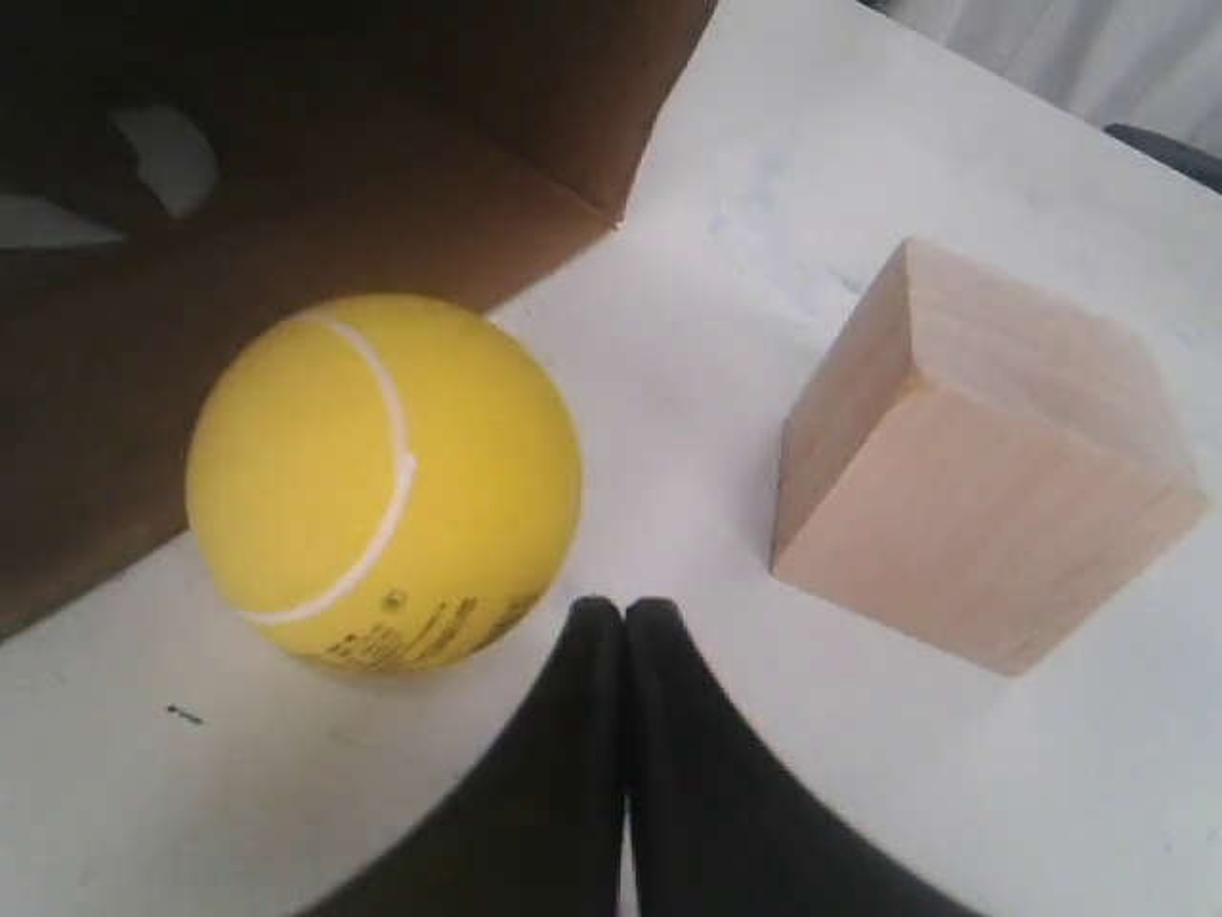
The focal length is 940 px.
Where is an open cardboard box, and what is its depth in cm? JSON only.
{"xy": [289, 230], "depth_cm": 22.4}
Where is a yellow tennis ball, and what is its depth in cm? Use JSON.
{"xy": [384, 484], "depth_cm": 11.5}
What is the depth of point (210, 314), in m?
0.193
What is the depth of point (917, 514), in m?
0.182
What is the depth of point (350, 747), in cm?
14.3
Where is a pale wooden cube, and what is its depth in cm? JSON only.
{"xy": [984, 480], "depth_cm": 17.4}
